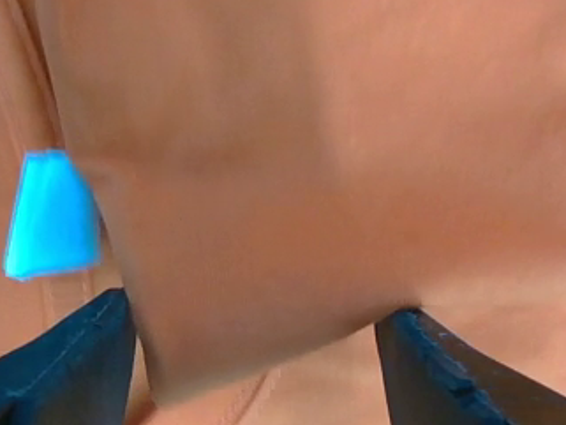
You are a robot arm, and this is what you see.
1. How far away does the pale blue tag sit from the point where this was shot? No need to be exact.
roughly 145mm
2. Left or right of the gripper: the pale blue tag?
left
